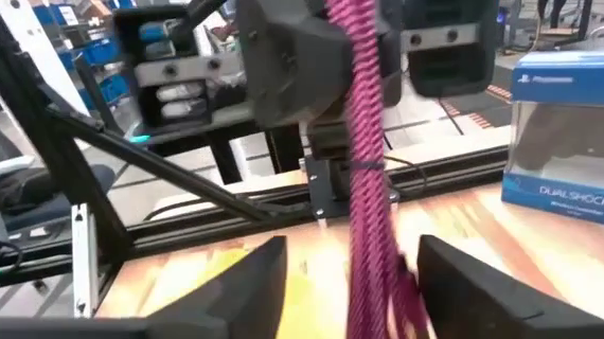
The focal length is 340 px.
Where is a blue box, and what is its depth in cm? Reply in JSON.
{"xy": [581, 167], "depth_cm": 39.3}
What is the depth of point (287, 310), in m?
0.373
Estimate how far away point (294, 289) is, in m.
0.398
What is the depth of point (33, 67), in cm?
38.0
